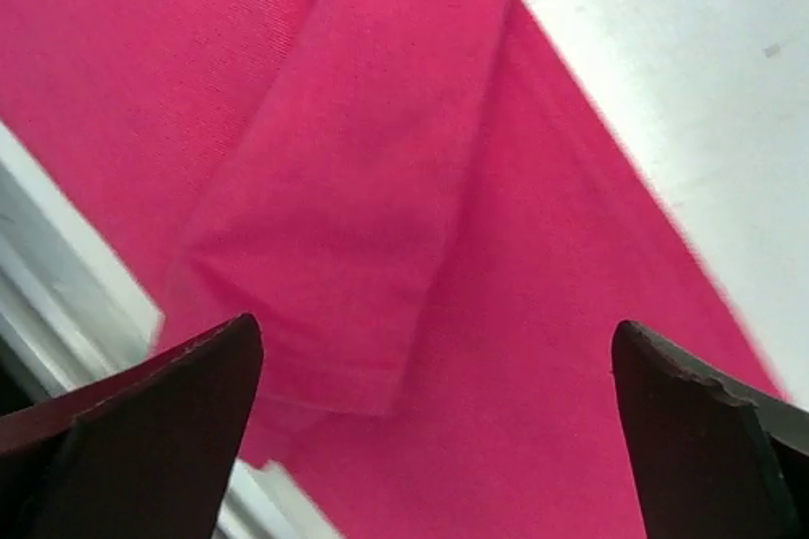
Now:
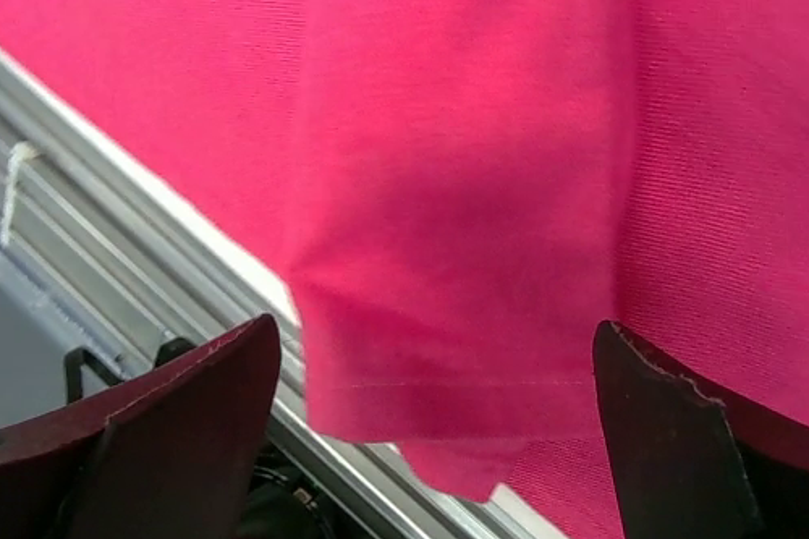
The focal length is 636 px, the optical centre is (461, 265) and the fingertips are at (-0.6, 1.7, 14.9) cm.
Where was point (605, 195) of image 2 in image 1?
[436, 261]
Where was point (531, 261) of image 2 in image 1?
[372, 289]
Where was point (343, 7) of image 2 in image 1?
[315, 89]
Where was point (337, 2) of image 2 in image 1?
[311, 85]
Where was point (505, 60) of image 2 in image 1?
[404, 161]
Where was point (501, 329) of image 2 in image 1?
[337, 334]
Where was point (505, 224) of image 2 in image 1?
[363, 260]
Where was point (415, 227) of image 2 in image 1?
[302, 245]
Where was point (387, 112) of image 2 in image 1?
[317, 164]
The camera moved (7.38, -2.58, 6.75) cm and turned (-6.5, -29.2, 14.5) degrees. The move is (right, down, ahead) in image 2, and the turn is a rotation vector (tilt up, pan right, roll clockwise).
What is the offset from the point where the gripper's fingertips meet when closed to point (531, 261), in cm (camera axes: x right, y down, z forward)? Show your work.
In image 1: (372, 289)
Lens distortion: small
Corrected for the turn = (372, 289) rotated by (6.5, 29.2, -14.5) degrees = (705, 194)
Shift in x = 705 - 531 = 174 px
Pixels from centre = 705 - 461 = 244 px
Depth = (focal length * move right - pixels from centre * move ahead) / shift = (636 * 7.38 - 244 * 6.75) / 174 = (4693.68 - 1647) / 174 = 3046.68 / 174 = 17.5 cm
Right of the camera = (x - centre x) * depth / focal length = (531 - 461) * 17.5 / 636 = 1.9 cm
Down from the camera = (y - centre y) * depth / focal length = (261 - 265) * 17.5 / 636 = -0.1 cm
Offset = (right, down, depth) - fingertips = (1.9, -0.1, 17.5) - (-0.6, 1.7, 14.9) = (2.5, -1.8, 2.6) cm
Between the fingers? no
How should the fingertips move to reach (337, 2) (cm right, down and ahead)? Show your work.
In image 1: (311, 85)
Lens distortion: small
Corrected for the turn = (311, 85) rotated by (6.5, 29.2, -14.5) degrees = (587, 8)
Shift in x = 587 - 337 = 250 px
Pixels from centre = 587 - 461 = 126 px
Depth = (focal length * move right - pixels from centre * move ahead) / shift = (636 * 7.38 - 126 * 6.75) / 250 = (4693.68 - 850.5) / 250 = 3843.18 / 250 = 15.4 cm
Right of the camera = (x - centre x) * depth / focal length = (337 - 461) * 15.4 / 636 = -3.0 cm
Down from the camera = (y - centre y) * depth / focal length = (2 - 265) * 15.4 / 636 = -6.4 cm
Offset = (right, down, depth) - fingertips = (-3.0, -6.4, 15.4) - (-0.6, 1.7, 14.9) = (-2.4, -8.1, 0.5) cm
Between the fingers? no
